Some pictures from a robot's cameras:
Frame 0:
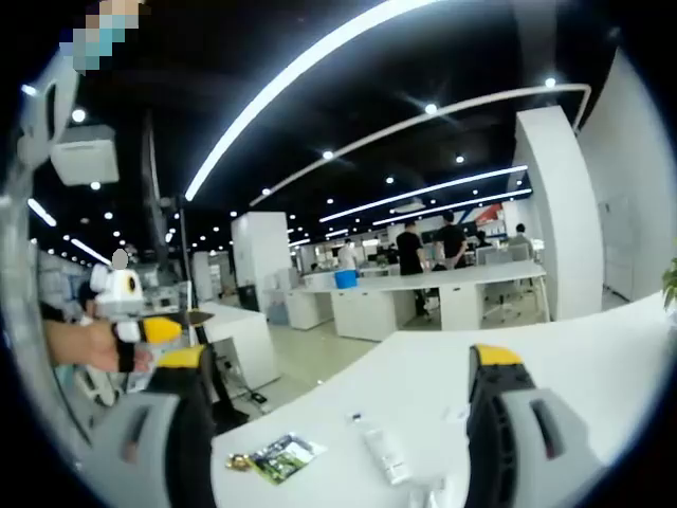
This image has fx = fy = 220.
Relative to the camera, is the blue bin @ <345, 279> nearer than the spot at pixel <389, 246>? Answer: Yes
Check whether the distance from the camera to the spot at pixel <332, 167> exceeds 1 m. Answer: Yes
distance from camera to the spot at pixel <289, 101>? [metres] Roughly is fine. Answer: About 2.0 m
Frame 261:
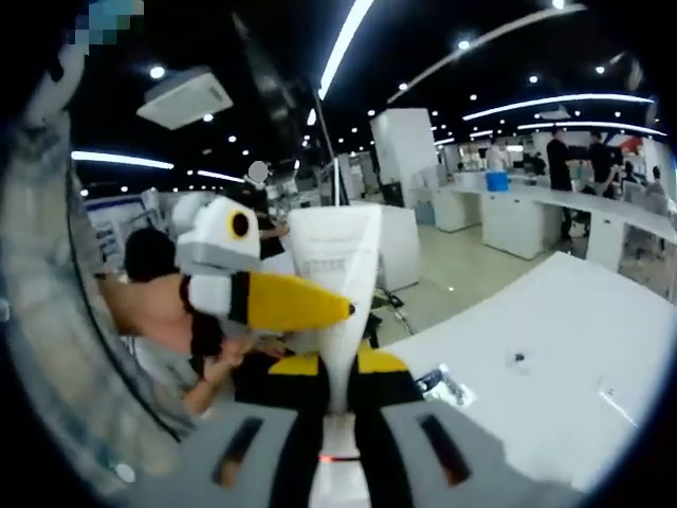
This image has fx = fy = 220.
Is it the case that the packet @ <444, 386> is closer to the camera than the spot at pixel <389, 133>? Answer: Yes
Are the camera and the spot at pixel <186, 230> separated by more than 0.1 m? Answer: Yes
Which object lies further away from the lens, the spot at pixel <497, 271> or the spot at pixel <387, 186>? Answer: The spot at pixel <387, 186>
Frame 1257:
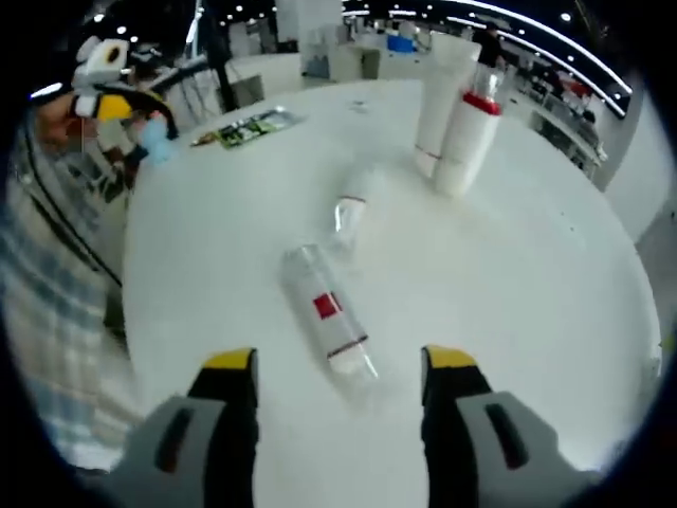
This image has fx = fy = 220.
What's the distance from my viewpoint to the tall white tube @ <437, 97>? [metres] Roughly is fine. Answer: About 0.2 m
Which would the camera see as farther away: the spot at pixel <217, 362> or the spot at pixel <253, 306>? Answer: The spot at pixel <253, 306>
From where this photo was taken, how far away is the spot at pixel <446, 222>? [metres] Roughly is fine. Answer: About 0.2 m
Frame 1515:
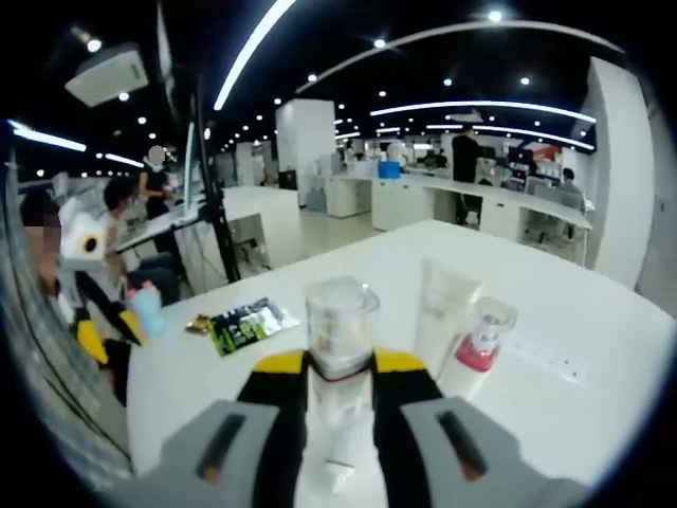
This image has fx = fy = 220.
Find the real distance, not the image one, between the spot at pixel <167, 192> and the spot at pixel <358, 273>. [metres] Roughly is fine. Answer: About 2.2 m
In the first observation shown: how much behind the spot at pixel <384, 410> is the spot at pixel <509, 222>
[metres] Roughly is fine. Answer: About 4.1 m
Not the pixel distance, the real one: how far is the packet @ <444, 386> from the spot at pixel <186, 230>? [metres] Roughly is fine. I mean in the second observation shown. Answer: About 0.5 m
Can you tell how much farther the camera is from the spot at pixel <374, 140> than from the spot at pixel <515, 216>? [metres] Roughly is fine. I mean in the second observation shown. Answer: About 2.7 m
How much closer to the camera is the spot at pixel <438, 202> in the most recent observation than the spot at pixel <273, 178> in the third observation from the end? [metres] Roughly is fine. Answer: 2.1 m
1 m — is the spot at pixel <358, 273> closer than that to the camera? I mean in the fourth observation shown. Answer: Yes
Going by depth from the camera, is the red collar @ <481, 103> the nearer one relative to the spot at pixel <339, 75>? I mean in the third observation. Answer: Yes
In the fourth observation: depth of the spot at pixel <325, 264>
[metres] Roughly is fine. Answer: About 0.6 m
